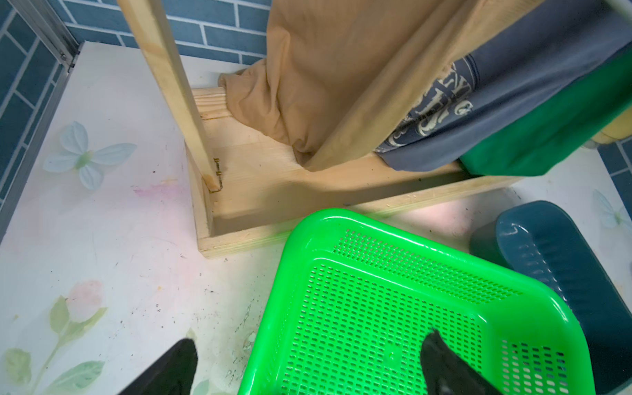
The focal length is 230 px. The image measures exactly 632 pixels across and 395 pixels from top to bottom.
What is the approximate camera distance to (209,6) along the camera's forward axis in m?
0.393

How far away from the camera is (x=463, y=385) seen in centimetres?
6.7

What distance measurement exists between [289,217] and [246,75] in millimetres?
232

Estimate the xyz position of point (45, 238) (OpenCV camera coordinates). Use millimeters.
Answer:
(-356, 49, 286)

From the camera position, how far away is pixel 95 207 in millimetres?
314

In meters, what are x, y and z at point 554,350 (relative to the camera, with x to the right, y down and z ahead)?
(0.286, 0.171, 0.280)

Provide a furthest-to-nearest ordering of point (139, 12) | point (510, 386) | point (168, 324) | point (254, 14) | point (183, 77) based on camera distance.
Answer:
point (254, 14) → point (510, 386) → point (168, 324) → point (183, 77) → point (139, 12)

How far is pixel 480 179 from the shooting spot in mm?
400

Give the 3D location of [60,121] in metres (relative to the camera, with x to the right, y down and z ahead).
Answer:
(-0.402, -0.112, 0.353)

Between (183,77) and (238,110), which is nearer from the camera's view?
(183,77)

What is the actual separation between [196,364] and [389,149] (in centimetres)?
37.2

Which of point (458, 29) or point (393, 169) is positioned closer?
point (458, 29)

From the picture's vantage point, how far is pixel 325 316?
12.33 inches

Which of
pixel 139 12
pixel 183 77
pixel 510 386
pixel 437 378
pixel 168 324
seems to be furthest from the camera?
pixel 510 386

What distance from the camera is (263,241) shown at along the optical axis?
316 millimetres

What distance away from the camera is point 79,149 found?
1.122 feet

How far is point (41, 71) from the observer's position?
38.5 cm

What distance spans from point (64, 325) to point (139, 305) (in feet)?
0.264

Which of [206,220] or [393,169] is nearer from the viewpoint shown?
[206,220]

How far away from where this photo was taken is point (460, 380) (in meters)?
0.069

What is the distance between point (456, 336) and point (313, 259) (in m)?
0.235

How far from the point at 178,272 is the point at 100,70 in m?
0.374

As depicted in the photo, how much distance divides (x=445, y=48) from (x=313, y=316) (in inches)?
11.79
